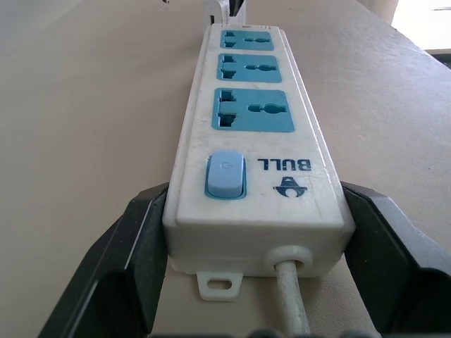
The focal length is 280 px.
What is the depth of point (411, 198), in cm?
12.2
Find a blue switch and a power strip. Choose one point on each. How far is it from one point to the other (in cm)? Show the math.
Blue switch: at (226, 169), depth ≈ 8.7 cm
Power strip: at (256, 201), depth ≈ 8.3 cm
Gap across the image ≈ 1.3 cm
Depth gap = 8.7 - 8.3 = 0.4 cm
Straight-line distance = √(gap across the image² + depth gap²) = √(1.3² + 0.4²) = 1.4 cm
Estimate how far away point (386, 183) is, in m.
0.129
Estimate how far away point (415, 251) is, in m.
0.061
